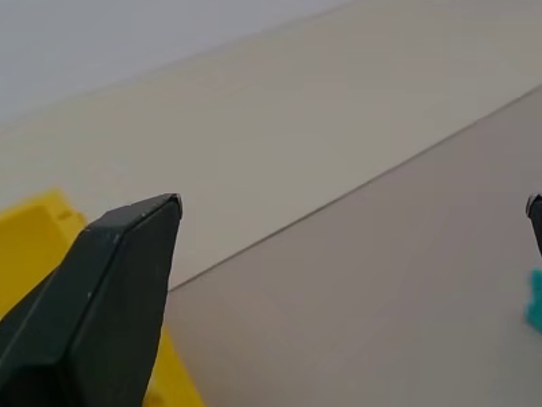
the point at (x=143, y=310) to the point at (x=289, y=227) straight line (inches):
10.8
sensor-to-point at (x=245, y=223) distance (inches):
14.4
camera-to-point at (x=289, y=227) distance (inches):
13.9
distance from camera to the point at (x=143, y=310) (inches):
3.3
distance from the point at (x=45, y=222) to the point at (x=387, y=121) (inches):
11.7
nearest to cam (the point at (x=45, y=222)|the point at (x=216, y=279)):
point at (x=45, y=222)
